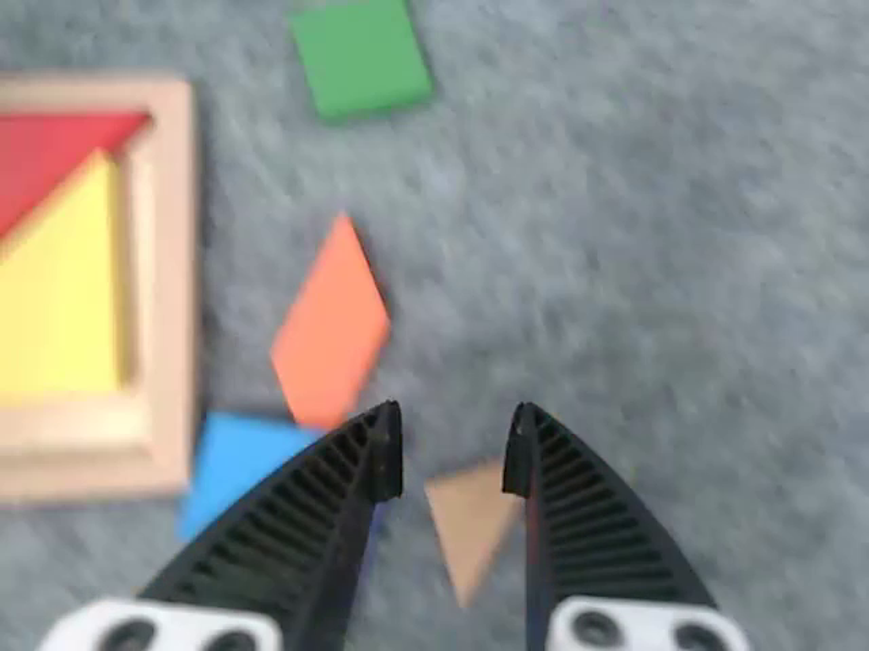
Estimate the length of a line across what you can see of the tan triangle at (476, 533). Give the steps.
Physical span ~ 2.1 cm
Endpoints: (441, 544), (513, 522)
Span in pixels = sqrt((513 - 441)**2 + (544 - 522)**2) = 75 px
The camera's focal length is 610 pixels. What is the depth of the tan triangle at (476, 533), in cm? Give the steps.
Depth = focal length * physical span / span in pixels = 610 * 2.1 / 75 = 17.1 cm
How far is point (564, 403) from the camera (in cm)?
18.6
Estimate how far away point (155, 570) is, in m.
0.168
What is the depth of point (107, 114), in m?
0.179
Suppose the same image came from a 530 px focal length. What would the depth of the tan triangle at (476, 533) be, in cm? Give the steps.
Depth = focal length * physical span / span in pixels = 530 * 2.1 / 75 = 14.8 cm
